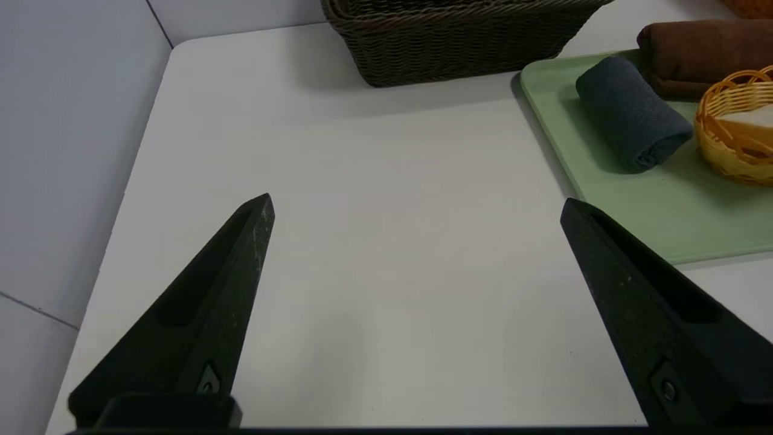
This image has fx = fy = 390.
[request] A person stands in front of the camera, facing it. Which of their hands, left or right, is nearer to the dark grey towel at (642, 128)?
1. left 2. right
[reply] 1
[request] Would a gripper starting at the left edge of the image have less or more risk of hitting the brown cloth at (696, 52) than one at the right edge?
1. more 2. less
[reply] 2
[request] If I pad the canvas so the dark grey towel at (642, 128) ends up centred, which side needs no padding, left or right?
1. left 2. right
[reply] 1
